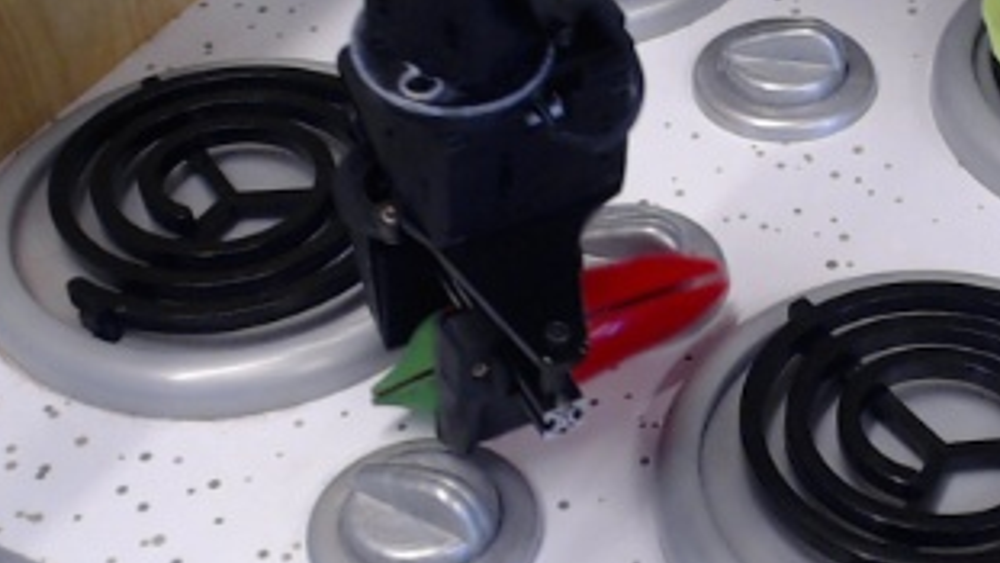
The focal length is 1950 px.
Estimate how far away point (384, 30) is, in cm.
38.2
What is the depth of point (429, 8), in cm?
37.1
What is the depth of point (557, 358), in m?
0.402
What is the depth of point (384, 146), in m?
0.422
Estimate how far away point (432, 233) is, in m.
0.415
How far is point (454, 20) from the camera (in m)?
0.370
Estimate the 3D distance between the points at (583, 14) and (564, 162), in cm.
4.0
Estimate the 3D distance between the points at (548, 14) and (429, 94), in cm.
3.0
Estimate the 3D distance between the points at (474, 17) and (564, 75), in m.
0.033
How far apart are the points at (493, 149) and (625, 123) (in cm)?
3.2
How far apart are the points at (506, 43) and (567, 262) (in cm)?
5.6
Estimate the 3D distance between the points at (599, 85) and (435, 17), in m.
0.044
